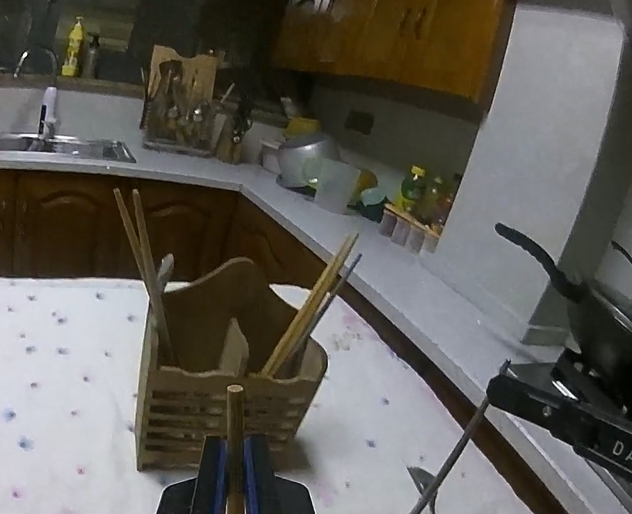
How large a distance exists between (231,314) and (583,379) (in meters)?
0.69

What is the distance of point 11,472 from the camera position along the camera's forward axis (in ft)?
0.83

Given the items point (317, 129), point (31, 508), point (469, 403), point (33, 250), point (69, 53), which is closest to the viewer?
point (31, 508)

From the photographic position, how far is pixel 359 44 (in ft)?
4.51

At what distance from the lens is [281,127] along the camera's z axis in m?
1.95

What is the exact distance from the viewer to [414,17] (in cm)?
115.3

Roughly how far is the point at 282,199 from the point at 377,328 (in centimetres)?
64.0

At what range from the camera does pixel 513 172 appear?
0.93 meters

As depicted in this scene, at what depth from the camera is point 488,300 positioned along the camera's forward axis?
0.95 meters

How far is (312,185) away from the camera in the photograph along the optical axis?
143.0cm

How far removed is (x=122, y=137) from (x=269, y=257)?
92.5cm

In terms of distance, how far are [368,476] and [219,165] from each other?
138.9cm

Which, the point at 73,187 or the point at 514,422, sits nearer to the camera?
the point at 514,422

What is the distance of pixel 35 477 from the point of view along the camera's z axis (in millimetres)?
259

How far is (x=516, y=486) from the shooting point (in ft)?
1.59

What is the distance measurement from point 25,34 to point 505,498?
6.985ft

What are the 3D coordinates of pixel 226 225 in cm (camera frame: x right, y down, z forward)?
(-29.9, -10.9, 143.3)

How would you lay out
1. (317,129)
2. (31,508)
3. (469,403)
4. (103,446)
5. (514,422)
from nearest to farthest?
(31,508) < (103,446) < (514,422) < (469,403) < (317,129)

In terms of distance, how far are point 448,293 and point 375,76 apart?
74.0 centimetres

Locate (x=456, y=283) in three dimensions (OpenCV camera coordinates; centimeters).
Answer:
(35.3, 5.4, 103.8)

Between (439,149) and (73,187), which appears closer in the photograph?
(73,187)

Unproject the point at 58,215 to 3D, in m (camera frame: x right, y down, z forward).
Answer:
(-0.762, -0.154, 1.129)

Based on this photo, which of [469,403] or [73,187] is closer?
[469,403]
